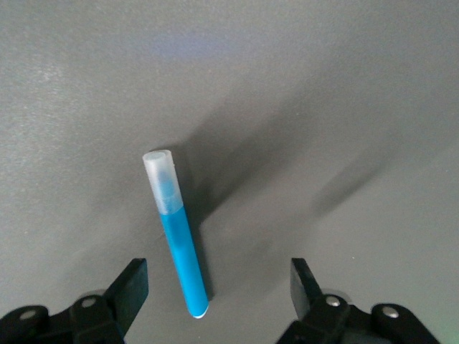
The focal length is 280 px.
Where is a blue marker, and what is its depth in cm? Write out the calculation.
Position in the image: (176, 236)
Endpoints: (167, 237), (190, 231)
Apparent size = √((190 − 167)² + (237 − 231)²) = 24 px
Actual size ≈ 1.5 cm
Distance = focal length × actual size / apparent size = 280 × 1.5 / 24 = 17.5 cm
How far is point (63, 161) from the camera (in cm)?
15.3
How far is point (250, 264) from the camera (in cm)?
20.4
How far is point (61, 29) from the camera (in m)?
0.126
